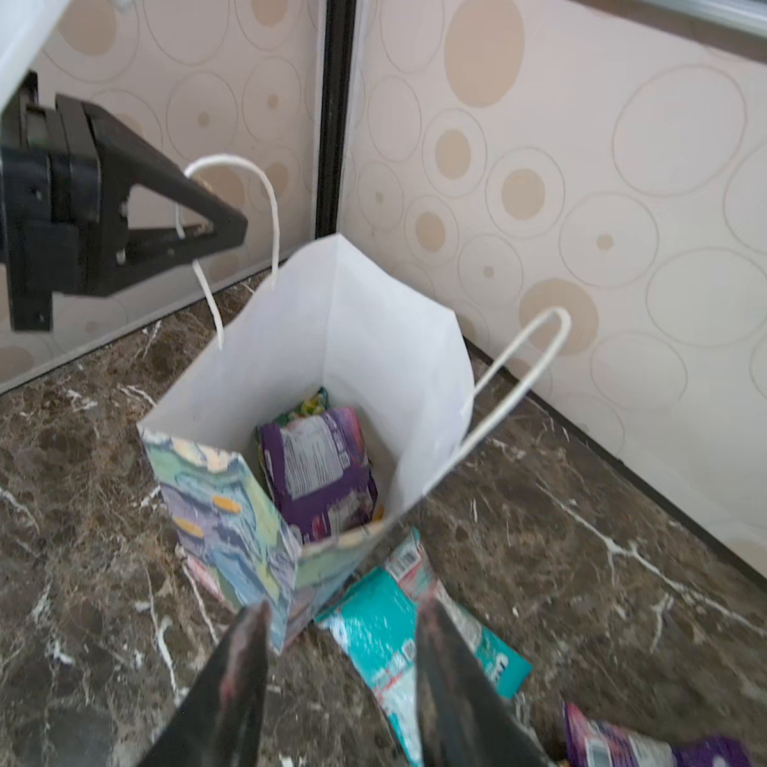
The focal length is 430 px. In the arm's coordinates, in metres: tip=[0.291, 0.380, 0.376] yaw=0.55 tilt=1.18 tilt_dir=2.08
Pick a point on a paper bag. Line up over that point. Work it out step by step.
Paper bag: at (337, 332)
Going straight down, the gripper lands at: (299, 740)
Offset right in the picture: about 0.012 m
Offset up in the picture: about 0.270 m
Picture right, in the arm's axes = (cos(yaw), sin(yaw)) = (cos(0.55), sin(0.55)) = (0.853, 0.523)
Picture up, in the arm's axes = (-sin(yaw), cos(yaw)) = (-0.523, 0.853)
Move = offset right * picture right + offset up * picture up = 0.012 * (0.853, 0.523) + 0.270 * (-0.523, 0.853) = (-0.131, 0.237) m
Goal = tip + move = (0.291, 0.380) + (-0.131, 0.237) = (0.160, 0.617) m
Distance to move = sqrt((-0.131)^2 + 0.237^2) = 0.271 m
Already lined up (within 0.02 m)? 0.271 >= 0.02, so no
